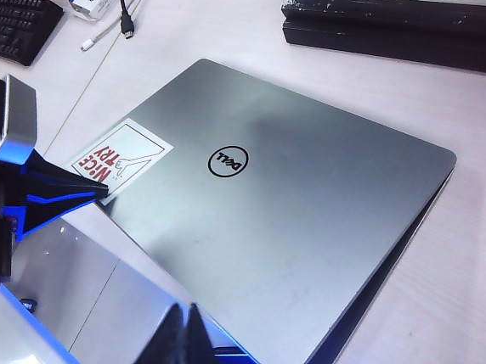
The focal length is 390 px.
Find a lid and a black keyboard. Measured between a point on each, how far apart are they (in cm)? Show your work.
Lid: at (287, 212), depth ≈ 32.9 cm
Black keyboard: at (7, 25), depth ≈ 80.0 cm
Difference in the image plane ≈ 59.5 cm
Depth difference = 80.0 − 32.9 = 47.1 cm
Straight-line distance = √(difference in the image plane² + depth difference²) = √(59.5² + 47.1²) = 75.9 cm
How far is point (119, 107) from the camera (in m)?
0.578
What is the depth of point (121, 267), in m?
0.537
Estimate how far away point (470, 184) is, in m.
0.323
